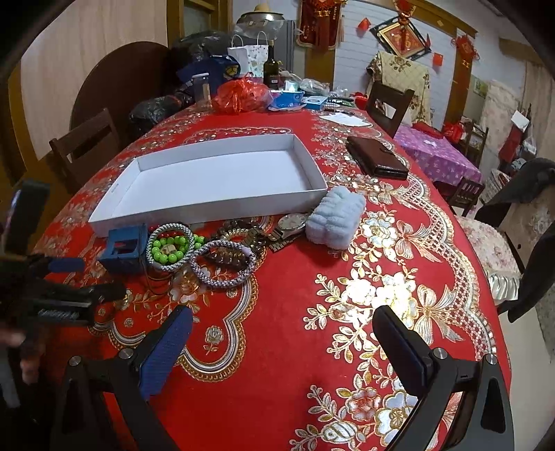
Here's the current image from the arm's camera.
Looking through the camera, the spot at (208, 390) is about 13 centimetres away.
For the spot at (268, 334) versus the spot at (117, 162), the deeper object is the spot at (117, 162).
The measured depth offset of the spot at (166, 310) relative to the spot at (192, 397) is 5 centimetres.
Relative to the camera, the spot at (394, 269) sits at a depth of 21 centimetres.
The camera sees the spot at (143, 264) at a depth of 20 centimetres.
